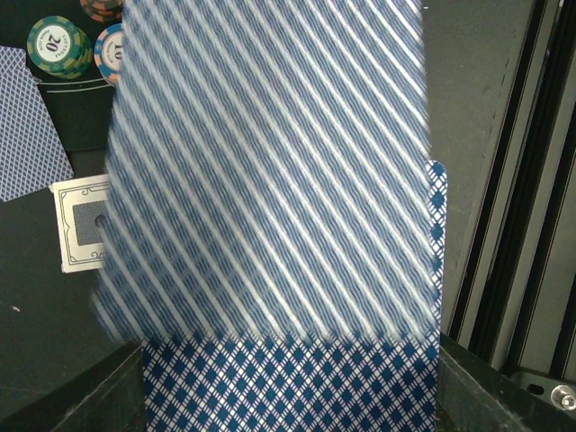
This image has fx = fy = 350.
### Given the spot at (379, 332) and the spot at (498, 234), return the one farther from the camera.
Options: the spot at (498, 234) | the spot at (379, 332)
the spot at (498, 234)

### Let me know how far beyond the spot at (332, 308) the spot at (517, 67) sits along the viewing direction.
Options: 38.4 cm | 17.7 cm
17.7 cm

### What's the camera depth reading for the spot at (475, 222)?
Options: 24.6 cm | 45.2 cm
24.6 cm

